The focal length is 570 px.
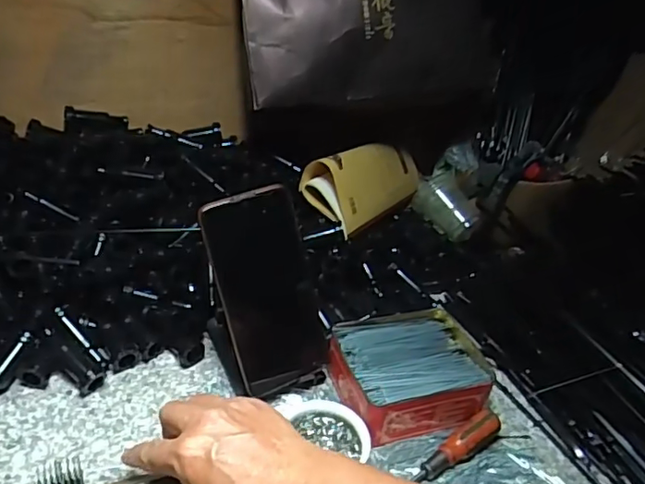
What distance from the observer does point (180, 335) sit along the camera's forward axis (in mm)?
518

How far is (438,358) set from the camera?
0.51m

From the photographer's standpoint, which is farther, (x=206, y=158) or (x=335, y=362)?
(x=206, y=158)

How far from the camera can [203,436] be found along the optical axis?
34.6 cm

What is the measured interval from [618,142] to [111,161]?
26.35 inches

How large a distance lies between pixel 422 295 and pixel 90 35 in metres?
0.45

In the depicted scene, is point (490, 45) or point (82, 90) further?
point (490, 45)

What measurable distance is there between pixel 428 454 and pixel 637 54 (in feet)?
2.07

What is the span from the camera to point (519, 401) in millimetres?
522

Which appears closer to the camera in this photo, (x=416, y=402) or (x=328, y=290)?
(x=416, y=402)

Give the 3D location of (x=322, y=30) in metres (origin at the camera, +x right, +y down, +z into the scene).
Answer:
(0.000, -0.222, 0.593)

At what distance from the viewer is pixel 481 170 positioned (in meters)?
0.74

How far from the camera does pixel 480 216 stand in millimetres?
739

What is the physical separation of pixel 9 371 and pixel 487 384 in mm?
399

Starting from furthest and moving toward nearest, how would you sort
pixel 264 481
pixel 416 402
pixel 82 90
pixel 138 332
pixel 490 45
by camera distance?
1. pixel 490 45
2. pixel 82 90
3. pixel 138 332
4. pixel 416 402
5. pixel 264 481

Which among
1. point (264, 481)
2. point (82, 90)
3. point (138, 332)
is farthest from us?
point (82, 90)

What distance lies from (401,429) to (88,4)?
524mm

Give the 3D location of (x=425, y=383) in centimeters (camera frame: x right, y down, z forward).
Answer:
(8.7, 11.9, 47.6)

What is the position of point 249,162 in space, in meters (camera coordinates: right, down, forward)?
(-0.087, -0.095, 0.671)

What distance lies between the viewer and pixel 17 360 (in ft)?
1.56

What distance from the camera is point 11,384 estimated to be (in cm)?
47.5

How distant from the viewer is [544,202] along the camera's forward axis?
74.0 centimetres
